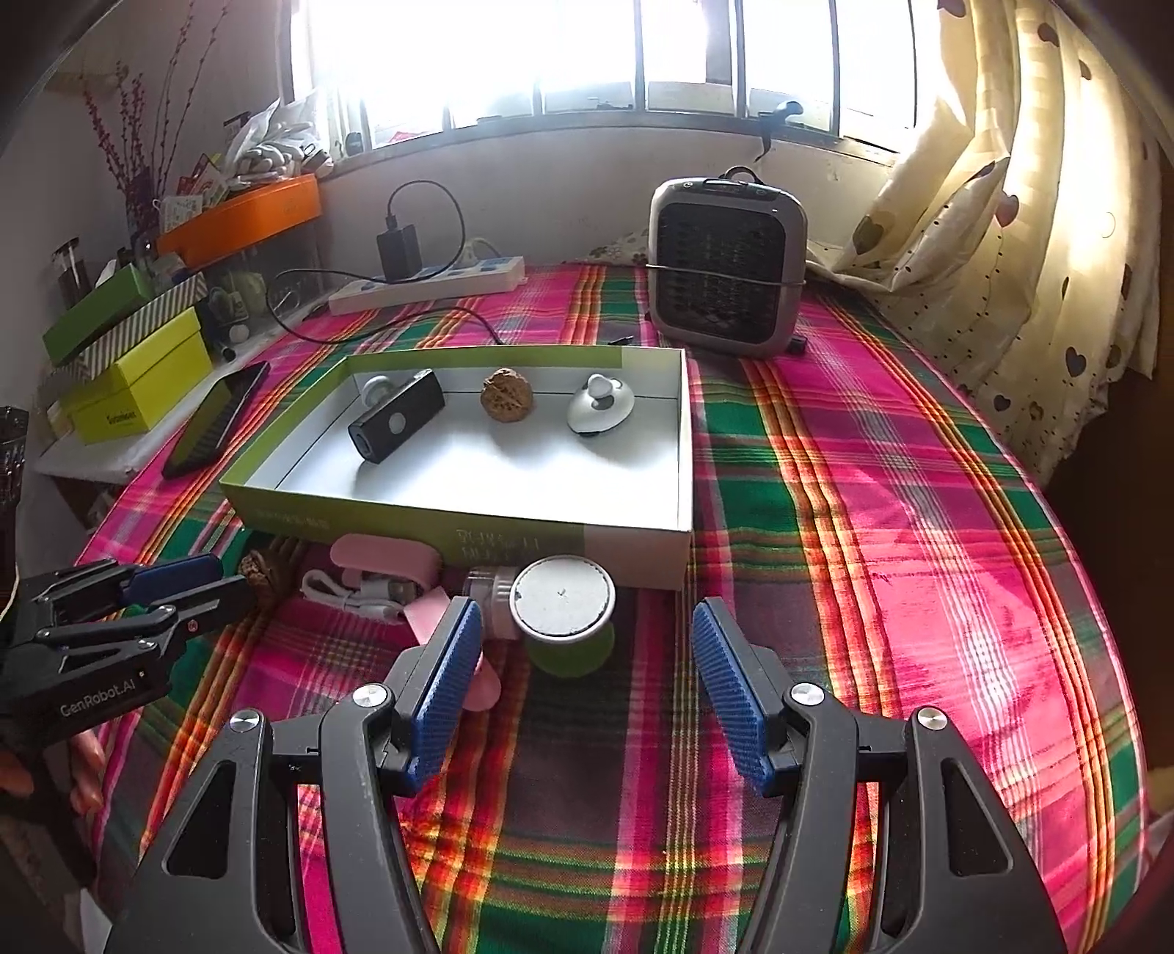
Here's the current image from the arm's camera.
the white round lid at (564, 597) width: 3.4 centimeters.
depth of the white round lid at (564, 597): 14.1 centimeters.
